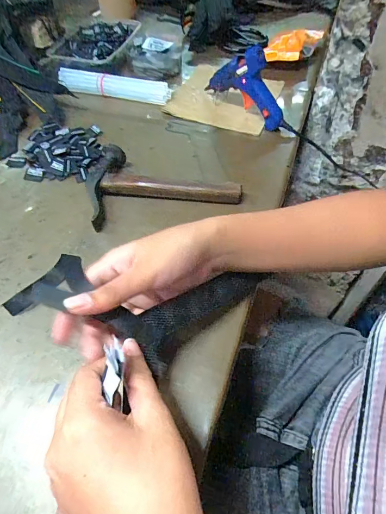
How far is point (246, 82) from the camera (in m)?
0.456
